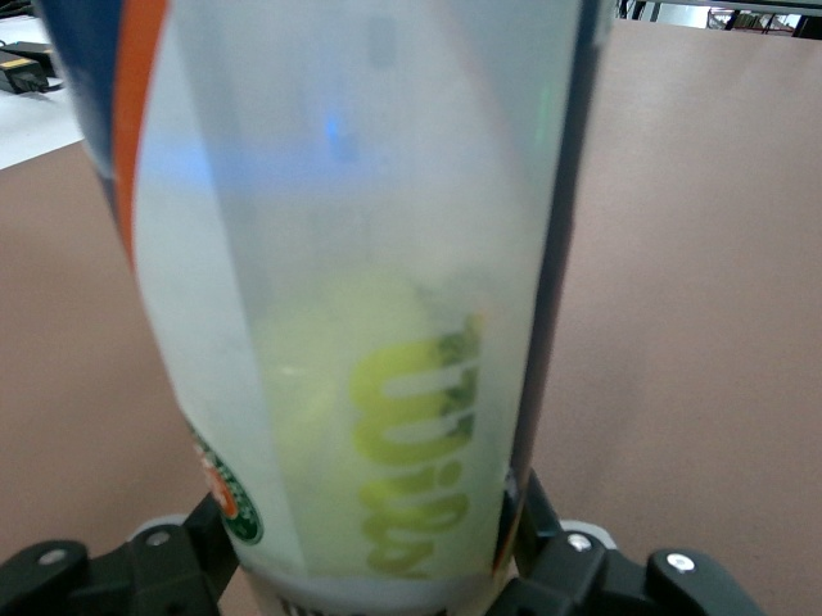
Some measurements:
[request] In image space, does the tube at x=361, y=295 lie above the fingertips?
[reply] Yes.
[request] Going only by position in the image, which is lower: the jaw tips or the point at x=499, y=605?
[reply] The point at x=499, y=605.
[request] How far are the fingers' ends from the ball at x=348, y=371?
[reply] 10.5 centimetres.
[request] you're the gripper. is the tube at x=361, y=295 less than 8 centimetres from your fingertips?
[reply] No.
